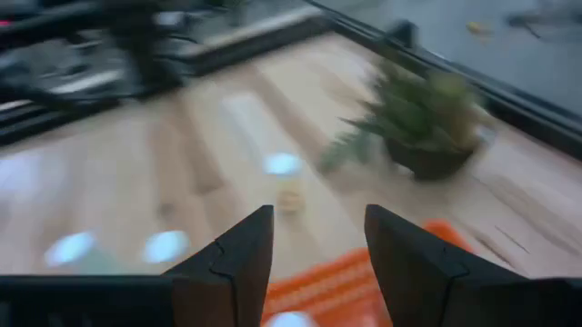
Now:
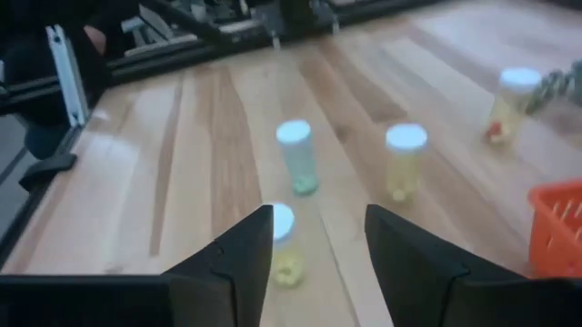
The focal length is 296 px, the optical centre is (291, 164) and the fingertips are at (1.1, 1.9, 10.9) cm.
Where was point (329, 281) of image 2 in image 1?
out of view
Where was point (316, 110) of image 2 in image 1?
[147, 185]
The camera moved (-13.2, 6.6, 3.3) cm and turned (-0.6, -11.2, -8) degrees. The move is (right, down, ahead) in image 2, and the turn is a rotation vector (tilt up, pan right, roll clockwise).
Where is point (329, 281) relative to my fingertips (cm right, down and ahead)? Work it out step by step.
Match in image 1: out of view, so can't triangulate
Estimated depth ≈ 19.6 cm
Right of the camera = (x − centre x) × depth ÷ focal length = (329 − 291) × 19.6 ÷ 296 = 2.5 cm
Down from the camera = (y − centre y) × depth ÷ focal length = (281 − 164) × 19.6 ÷ 296 = 7.7 cm
Offset = (right, down, depth) − fingertips = (2.5, 7.7, 19.6) − (1.1, 1.9, 10.9) = (1.4, 5.8, 8.7) cm
Between the fingers? no
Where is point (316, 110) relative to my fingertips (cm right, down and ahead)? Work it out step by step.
Match in image 1: (147, 185)
Lens distortion: small
Without the rotation = (147, 185) rotated by (0.6, 11.2, 8) degrees = (212, 166)
Parallax in x = 212 − 316 = -104 px
Pixels from centre = 212 − 291 = -79 px
Depth = (focal length × move right − pixels from centre × move ahead) ÷ parallax = (296 × (-13.2) − (-79) × 3.3) ÷ (-104) = (-3907.2 − (-260.7)) ÷ (-104) = -3646.5 ÷ (-104) = 35.1 cm
Right of the camera = (x − centre x) × depth ÷ focal length = (316 − 291) × 35.1 ÷ 296 = 3.0 cm
Down from the camera = (y − centre y) × depth ÷ focal length = (110 − 164) × 35.1 ÷ 296 = -6.4 cm
Offset = (right, down, depth) − fingertips = (3.0, -6.4, 35.1) − (1.1, 1.9, 10.9) = (1.9, -8.3, 24.2) cm
Between the fingers? no
